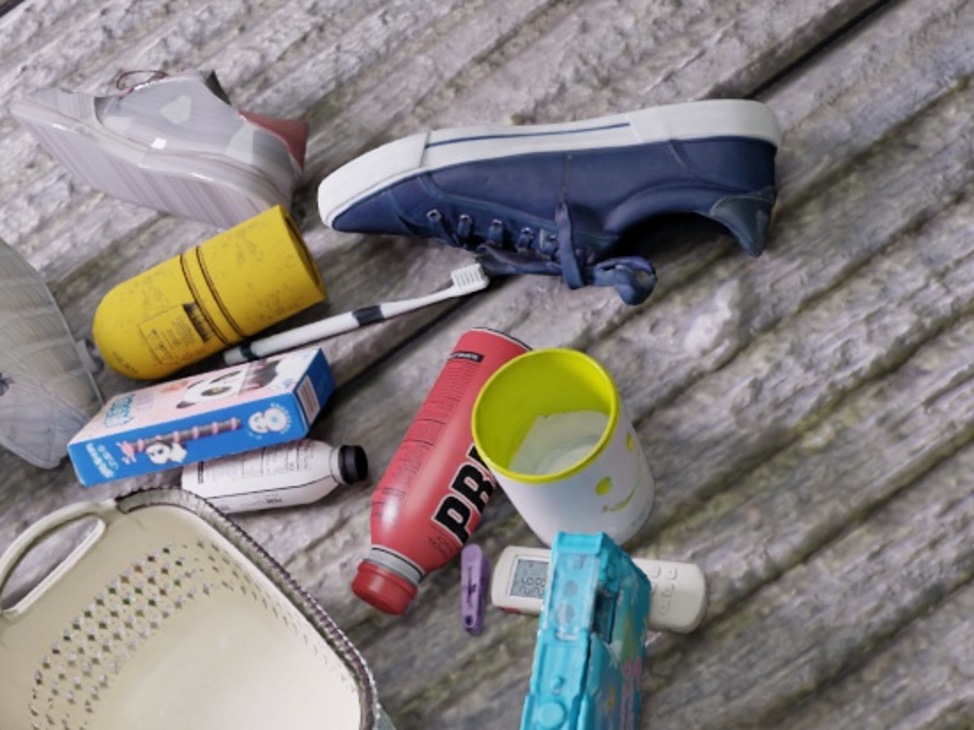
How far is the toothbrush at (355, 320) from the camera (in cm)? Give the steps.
Edges: (222, 361), (489, 273)
Real size parallel to the image plane ≈ 18.5 cm
Size in the image = √((489 - 222)² + (361 - 273)²) = 281 px
Focal length ≈ 1620 px
Distance = focal length × real size / size in the image = 1620 × 18.5 / 281 = 106.7 cm
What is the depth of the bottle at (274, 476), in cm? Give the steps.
Edges: (185, 489), (363, 449)
Real size parallel to the image plane ≈ 11.4 cm
Size in the image = √((363 - 185)² + (489 - 449)²) = 182 px
Distance = focal length × real size / size in the image = 1620 × 11.4 / 182 = 101.5 cm
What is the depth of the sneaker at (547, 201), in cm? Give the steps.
Edges: (323, 221), (774, 169)
Real size parallel to the image plane ≈ 28.3 cm
Size in the image = √((774 - 323)² + (221 - 169)²) = 454 px
Distance = focal length × real size / size in the image = 1620 × 28.3 / 454 = 101.0 cm
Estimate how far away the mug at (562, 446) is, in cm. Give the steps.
Edges: (549, 348), (549, 543)
Real size parallel to the image plane ≈ 11.0 cm
Size in the image = 543 - 348 = 195 px
Distance = focal length × real size / size in the image = 1620 × 11.0 / 195 = 91.4 cm
